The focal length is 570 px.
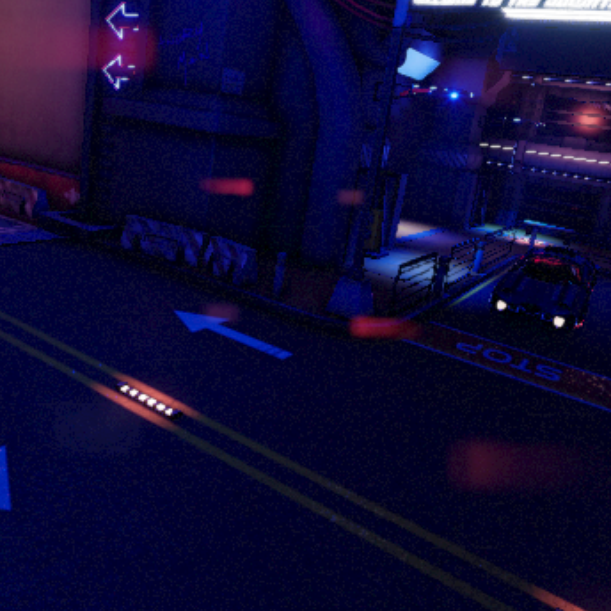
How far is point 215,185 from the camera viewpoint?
49.9ft

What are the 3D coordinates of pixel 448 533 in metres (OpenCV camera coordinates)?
(1.62, 2.56, 6.85)

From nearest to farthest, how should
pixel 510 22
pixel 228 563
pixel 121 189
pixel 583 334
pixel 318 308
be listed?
pixel 228 563 → pixel 510 22 → pixel 318 308 → pixel 583 334 → pixel 121 189

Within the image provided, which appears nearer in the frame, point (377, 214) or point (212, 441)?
point (212, 441)

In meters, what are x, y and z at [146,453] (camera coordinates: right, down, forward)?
(-2.01, 1.82, 7.34)

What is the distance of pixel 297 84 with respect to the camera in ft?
53.1

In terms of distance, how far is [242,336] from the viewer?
11392 millimetres

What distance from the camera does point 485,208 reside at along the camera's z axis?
103 ft

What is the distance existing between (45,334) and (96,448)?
12.1ft

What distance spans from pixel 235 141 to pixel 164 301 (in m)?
5.33

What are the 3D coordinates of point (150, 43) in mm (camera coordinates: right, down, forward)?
(-4456, -7523, 15445)

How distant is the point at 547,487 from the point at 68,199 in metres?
16.6

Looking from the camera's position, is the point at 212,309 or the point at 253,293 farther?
the point at 253,293

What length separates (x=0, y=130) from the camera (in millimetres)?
20181

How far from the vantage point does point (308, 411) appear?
8998mm

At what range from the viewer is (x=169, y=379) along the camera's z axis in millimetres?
9266

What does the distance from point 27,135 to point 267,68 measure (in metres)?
9.62

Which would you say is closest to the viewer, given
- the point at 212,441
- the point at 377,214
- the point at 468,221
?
the point at 212,441

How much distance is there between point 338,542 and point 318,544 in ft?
0.73

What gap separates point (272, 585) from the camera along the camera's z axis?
5736 mm

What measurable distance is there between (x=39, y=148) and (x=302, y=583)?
18.7 metres

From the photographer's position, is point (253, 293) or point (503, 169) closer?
point (253, 293)

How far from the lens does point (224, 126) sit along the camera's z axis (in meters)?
14.4
